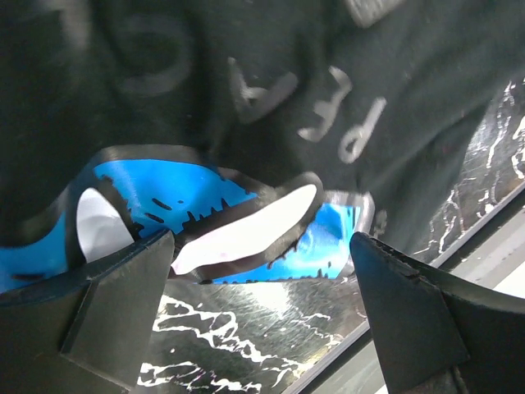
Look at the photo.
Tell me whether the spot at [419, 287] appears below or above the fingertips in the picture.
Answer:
In the picture, the spot at [419, 287] is below the fingertips.
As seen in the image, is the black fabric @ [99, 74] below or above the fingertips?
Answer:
The black fabric @ [99, 74] appears above the fingertips in the image.
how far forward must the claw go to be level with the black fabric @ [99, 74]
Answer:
Around 0.028 m forward.
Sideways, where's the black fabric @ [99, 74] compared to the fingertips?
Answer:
0.058 m to the left, roughly.
